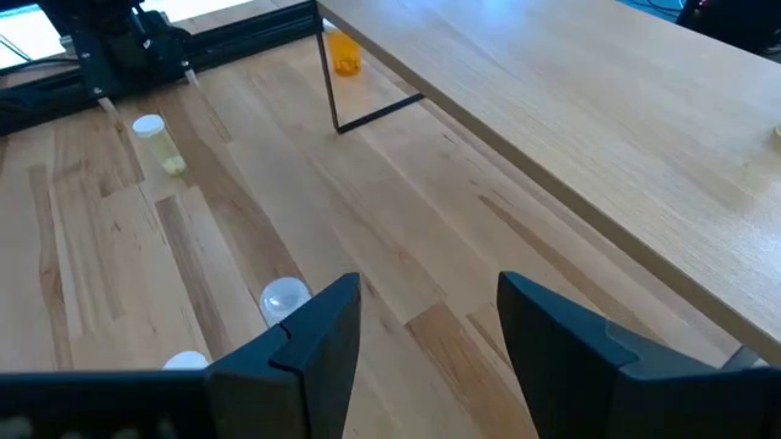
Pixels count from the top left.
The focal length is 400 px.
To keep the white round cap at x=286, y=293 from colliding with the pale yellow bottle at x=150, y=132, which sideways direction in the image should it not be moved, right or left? Left
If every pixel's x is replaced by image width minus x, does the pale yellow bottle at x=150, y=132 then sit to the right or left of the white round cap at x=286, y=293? Right
